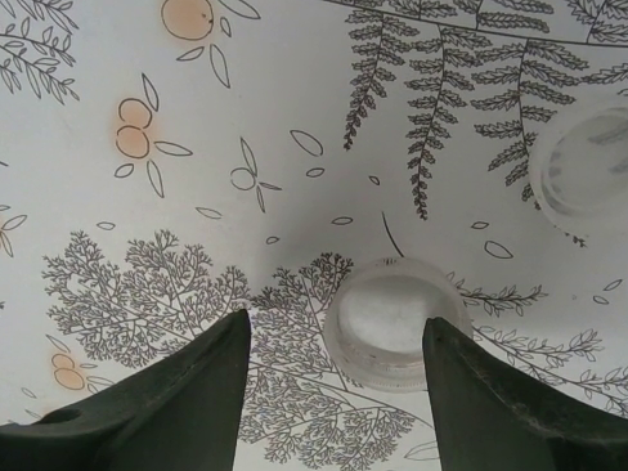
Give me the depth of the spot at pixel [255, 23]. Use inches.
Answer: around 4.9 in
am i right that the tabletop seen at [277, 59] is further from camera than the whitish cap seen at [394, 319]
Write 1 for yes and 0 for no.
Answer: 0
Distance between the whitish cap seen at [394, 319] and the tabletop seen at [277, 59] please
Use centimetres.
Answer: around 8.0 cm
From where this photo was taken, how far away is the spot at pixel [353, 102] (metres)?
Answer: around 0.128 m
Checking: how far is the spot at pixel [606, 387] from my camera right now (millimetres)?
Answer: around 150 mm
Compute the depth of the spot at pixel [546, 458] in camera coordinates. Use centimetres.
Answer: around 5.8 cm
